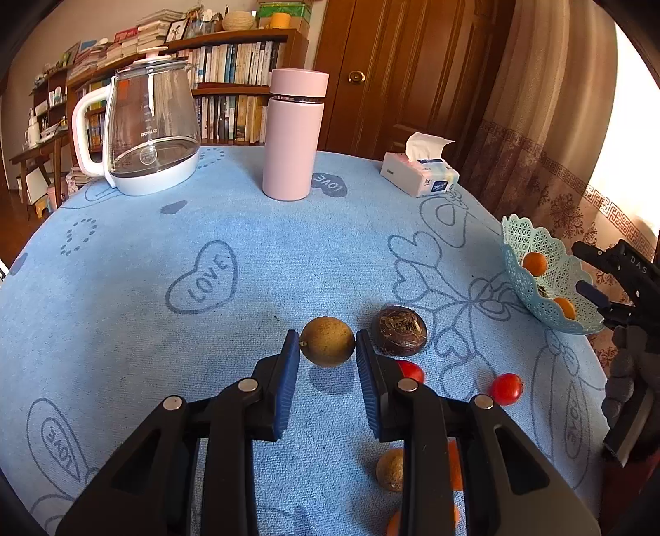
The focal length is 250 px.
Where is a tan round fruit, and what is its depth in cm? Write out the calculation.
Position in the image: (327, 344)
Edge pixels: (308, 323), (346, 360)
Size in the image = √((346 − 308)² + (360 − 323)²) = 53 px
Actual size ≈ 2.7 cm
Depth = focal length × actual size ÷ size in the image = 250 × 2.7 ÷ 53 = 12.7 cm
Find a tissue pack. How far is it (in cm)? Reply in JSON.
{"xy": [421, 173], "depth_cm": 36.2}
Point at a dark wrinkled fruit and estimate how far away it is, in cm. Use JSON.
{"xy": [398, 331], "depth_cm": 16.8}
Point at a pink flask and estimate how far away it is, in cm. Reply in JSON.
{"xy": [294, 136], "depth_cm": 25.3}
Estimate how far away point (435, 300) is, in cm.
22.4
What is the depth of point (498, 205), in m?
0.76
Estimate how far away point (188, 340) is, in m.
0.15
